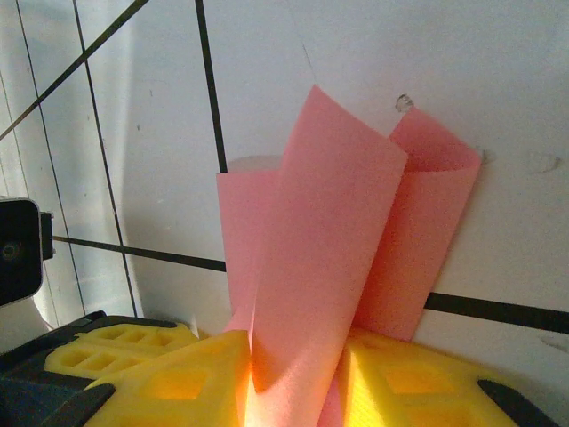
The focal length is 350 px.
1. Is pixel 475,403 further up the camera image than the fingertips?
No.
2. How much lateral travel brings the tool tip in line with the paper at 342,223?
Something like 0.011 metres to the right.
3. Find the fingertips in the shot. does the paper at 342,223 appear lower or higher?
The paper at 342,223 is higher in the shot.
